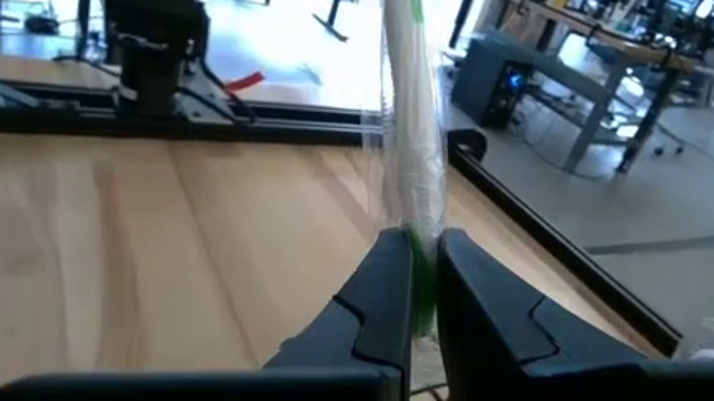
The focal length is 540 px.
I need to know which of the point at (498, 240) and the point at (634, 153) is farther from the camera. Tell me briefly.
The point at (634, 153) is the farther one.
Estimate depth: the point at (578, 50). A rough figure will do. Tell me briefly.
Around 3.5 m.
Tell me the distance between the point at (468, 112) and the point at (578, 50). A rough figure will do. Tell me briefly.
Around 0.8 m.
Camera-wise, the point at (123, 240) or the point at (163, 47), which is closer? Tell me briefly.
The point at (123, 240) is nearer.
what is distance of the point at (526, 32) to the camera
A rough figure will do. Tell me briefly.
Depth: 3.6 m.
